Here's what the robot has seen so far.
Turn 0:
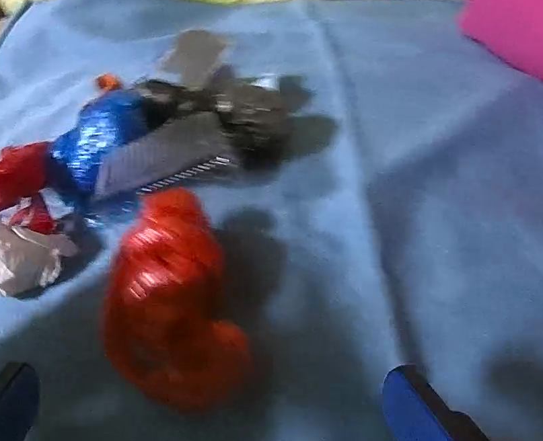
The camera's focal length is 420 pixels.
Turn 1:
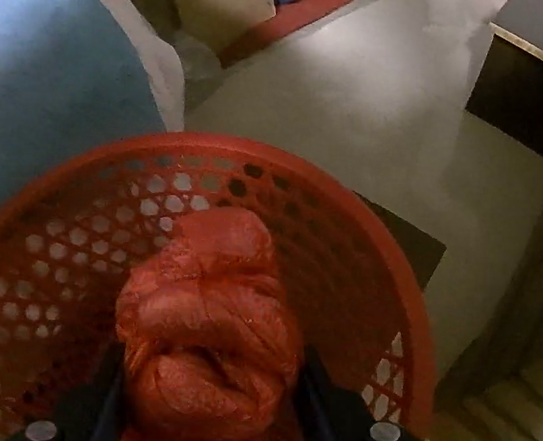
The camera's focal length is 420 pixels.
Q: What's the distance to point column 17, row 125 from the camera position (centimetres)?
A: 19.5
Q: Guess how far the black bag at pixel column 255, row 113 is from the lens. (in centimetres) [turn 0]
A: 25.9
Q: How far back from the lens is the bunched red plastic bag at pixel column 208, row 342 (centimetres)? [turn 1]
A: 9.2
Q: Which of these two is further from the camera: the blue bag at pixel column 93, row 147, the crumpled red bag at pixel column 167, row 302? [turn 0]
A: blue bag
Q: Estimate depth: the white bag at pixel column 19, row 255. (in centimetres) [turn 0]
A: 21.1
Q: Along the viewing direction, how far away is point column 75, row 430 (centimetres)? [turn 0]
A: 16.1
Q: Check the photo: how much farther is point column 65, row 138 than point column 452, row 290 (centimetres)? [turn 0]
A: 5.5
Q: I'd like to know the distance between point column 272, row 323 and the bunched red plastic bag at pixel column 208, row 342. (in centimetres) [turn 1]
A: 1.6
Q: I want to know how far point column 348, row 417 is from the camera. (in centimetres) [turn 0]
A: 15.6
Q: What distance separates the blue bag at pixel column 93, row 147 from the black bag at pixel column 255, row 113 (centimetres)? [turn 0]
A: 10.4
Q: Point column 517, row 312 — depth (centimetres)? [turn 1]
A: 35.1
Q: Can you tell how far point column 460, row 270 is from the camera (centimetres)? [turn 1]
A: 55.9
